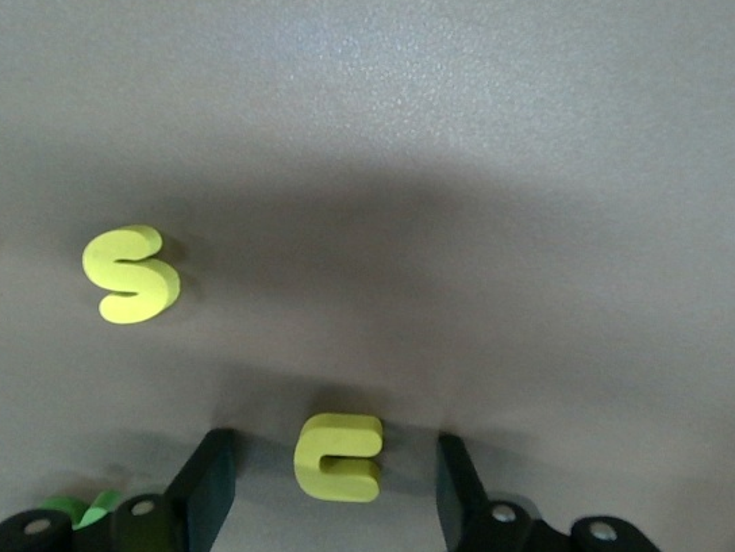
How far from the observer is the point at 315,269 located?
140mm

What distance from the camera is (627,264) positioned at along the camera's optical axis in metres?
0.137

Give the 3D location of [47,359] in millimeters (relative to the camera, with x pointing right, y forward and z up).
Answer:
(-91, 149, -24)

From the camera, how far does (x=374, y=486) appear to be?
14.7 cm

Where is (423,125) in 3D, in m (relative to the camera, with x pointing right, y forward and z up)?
(0.014, 0.130, 0.038)

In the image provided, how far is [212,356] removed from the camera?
5.80 inches

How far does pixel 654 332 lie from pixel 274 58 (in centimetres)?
12.3

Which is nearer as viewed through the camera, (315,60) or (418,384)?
(315,60)

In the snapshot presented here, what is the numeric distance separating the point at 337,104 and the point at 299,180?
0.021 metres

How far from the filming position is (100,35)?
127 mm

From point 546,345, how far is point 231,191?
0.094m

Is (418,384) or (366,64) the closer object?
(366,64)

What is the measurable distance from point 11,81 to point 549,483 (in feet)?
0.597

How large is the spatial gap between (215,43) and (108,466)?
0.407ft

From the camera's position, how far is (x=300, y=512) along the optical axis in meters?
0.159

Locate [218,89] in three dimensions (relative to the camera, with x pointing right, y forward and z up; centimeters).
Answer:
(-3.7, 13.0, 4.6)

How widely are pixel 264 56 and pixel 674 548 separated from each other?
0.184 m

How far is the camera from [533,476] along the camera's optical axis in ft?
0.503

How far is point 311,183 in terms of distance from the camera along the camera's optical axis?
135 mm

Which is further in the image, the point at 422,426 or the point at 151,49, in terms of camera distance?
the point at 422,426

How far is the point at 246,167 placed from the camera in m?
0.134
